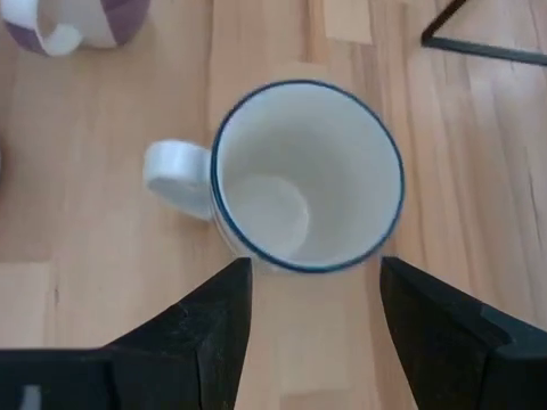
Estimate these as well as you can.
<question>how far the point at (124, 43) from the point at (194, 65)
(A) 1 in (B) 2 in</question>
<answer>(B) 2 in</answer>
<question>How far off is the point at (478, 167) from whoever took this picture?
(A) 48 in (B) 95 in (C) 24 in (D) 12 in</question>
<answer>(D) 12 in</answer>
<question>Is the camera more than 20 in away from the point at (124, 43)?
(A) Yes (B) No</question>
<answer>(B) No</answer>
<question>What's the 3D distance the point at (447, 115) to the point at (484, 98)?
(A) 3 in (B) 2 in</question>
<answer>(B) 2 in</answer>
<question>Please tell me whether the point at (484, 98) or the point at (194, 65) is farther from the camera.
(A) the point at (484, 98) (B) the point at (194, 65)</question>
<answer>(A) the point at (484, 98)</answer>
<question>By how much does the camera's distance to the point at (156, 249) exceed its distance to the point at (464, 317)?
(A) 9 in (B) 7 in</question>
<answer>(B) 7 in</answer>
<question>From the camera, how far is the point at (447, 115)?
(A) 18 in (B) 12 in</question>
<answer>(B) 12 in</answer>
